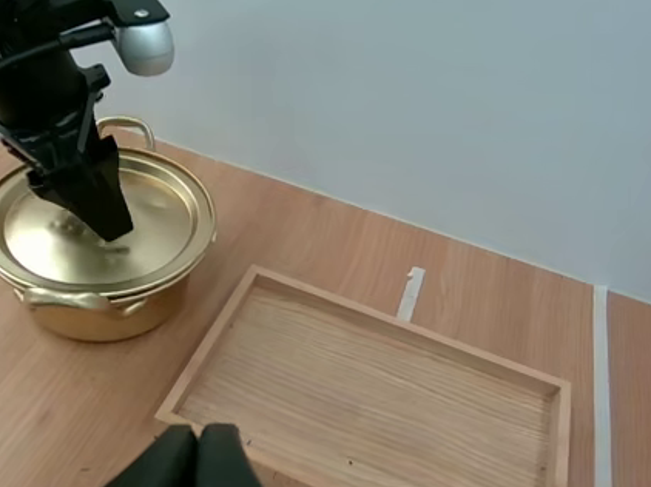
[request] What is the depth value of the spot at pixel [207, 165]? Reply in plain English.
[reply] From the lens, the spot at pixel [207, 165] is about 24.1 inches away.
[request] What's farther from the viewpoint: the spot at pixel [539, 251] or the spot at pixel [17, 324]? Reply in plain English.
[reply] Ranking the spot at pixel [539, 251] and the spot at pixel [17, 324] by depth, the farther comes out as the spot at pixel [539, 251].
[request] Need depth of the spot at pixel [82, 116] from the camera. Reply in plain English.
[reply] In this image, the depth of the spot at pixel [82, 116] is roughly 13.2 inches.
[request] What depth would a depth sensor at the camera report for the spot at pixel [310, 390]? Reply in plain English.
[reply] The picture puts the spot at pixel [310, 390] at a depth of 16.6 inches.
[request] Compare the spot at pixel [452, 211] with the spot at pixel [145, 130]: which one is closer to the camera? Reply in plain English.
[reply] Weighing the spot at pixel [452, 211] against the spot at pixel [145, 130] for camera distance, the nearer is the spot at pixel [145, 130].
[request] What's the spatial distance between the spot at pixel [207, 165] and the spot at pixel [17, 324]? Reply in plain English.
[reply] The distance from the spot at pixel [207, 165] to the spot at pixel [17, 324] is 10.1 inches.
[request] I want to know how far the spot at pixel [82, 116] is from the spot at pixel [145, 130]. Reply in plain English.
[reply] As the crow flies, the spot at pixel [82, 116] to the spot at pixel [145, 130] is 6.3 inches.
